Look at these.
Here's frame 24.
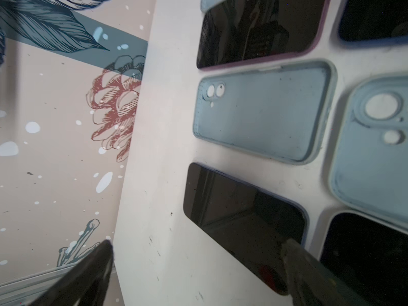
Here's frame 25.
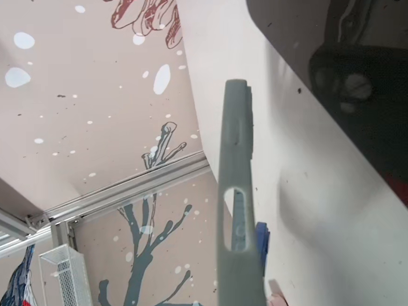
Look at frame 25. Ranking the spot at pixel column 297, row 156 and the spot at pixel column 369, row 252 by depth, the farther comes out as the spot at pixel column 297, row 156.
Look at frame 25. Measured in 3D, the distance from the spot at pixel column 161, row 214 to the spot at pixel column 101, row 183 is 14.9 cm.
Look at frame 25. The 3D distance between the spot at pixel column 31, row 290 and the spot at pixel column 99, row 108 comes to 41.2 cm.
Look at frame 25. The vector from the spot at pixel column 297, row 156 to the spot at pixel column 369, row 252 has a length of 7.4 cm.
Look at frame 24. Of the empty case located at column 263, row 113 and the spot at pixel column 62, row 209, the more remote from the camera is the spot at pixel column 62, row 209.
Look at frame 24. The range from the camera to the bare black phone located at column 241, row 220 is 17.3 cm.
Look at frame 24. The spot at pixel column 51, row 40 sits 32.2 cm from the camera.
